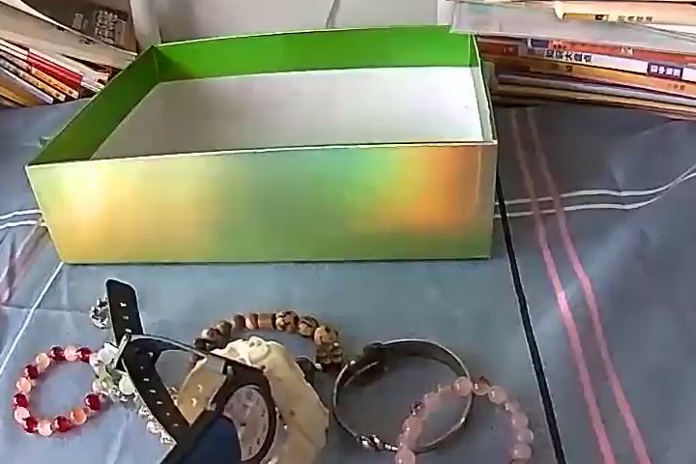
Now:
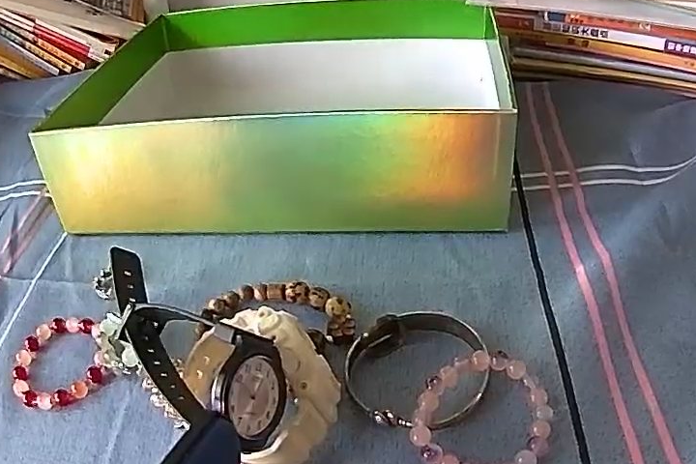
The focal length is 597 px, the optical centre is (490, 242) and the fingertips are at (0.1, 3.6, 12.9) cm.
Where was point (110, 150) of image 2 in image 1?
[104, 183]
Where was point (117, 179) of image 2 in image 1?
[111, 211]
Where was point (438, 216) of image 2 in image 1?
[422, 244]
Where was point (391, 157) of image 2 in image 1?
[376, 189]
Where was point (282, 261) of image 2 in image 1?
[272, 291]
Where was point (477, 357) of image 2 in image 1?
[459, 383]
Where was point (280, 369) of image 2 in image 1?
[269, 397]
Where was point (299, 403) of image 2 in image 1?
[288, 430]
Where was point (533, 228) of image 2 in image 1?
[515, 255]
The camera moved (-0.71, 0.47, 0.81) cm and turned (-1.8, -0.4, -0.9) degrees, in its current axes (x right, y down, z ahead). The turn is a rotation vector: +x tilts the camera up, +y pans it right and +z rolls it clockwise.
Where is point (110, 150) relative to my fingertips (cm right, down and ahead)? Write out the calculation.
Match in image 1: (104, 183)
Lens distortion: too large to triangulate
Depth by eye ≈ 26.8 cm
Right of the camera ≈ -20.2 cm
Down from the camera ≈ -4.9 cm
From the fingertips = (right, down, depth) − fingertips = (-20.2, -4.9, 26.8) − (0.1, 3.6, 12.9) = (-20.3, -8.5, 13.9) cm
Between the fingers? no
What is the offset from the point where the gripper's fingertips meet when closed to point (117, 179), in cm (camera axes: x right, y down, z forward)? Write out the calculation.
Match in image 1: (111, 211)
Lens distortion: too large to triangulate
Depth by eye ≈ 28.0 cm
Right of the camera ≈ -20.5 cm
Down from the camera ≈ -3.5 cm
From the fingertips = (right, down, depth) − fingertips = (-20.5, -3.5, 28.0) − (0.1, 3.6, 12.9) = (-20.6, -7.1, 15.1) cm
Between the fingers? no
